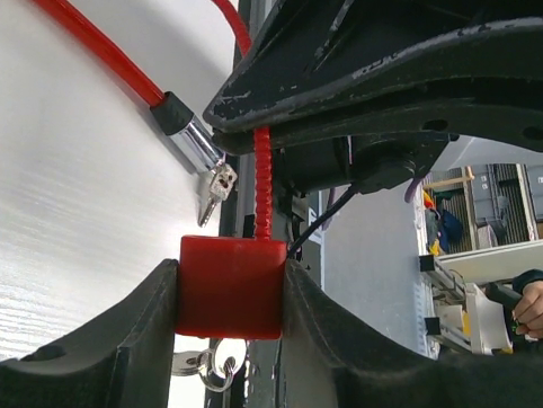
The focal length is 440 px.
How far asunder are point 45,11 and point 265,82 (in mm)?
168

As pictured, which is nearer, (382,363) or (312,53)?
(382,363)

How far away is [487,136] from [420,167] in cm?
19.8

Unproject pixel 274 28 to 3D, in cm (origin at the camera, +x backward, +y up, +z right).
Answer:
(-15.7, 6.2, 0.1)

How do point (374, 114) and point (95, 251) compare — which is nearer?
point (374, 114)

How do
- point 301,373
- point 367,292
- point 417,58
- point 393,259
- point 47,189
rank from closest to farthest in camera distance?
point 301,373 → point 417,58 → point 47,189 → point 367,292 → point 393,259

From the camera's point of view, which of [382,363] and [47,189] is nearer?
[382,363]

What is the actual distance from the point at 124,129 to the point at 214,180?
7.6 cm

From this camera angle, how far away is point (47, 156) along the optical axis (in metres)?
0.224

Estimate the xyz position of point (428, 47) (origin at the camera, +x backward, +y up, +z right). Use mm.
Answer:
(-134, 47, 47)

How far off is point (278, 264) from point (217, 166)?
19.6cm

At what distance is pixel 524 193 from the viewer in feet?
10.057

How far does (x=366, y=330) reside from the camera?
8.7 centimetres

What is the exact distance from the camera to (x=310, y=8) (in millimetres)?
161

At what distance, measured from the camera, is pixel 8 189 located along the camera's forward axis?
0.667 feet

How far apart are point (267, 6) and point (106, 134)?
29.4cm

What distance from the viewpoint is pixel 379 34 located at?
5.92 inches

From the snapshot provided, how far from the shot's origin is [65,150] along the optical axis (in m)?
0.234

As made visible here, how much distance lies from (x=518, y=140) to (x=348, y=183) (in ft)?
0.781

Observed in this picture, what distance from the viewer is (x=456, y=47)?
133mm

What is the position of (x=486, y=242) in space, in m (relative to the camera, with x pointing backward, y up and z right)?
(-3.130, -0.271, 1.485)

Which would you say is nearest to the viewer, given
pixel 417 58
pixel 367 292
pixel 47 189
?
pixel 417 58

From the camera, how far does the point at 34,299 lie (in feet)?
0.671
